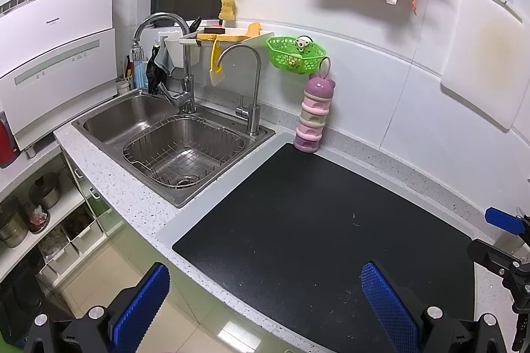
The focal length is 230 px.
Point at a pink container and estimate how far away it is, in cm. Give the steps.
Pixel: (308, 146)
Opposite edges: (293, 141), (318, 148)
Apparent size = sqrt((318 - 293)^2 + (148 - 141)^2) = 26 px
Real size: about 7.4 cm
Depth = focal length * real size / apparent size = 230 * 7.4 / 26 = 65.5 cm
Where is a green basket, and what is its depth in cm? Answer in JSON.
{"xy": [285, 55], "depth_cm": 49.2}
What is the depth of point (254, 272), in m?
0.375
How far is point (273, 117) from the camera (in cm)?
73.1
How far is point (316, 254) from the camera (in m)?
0.413
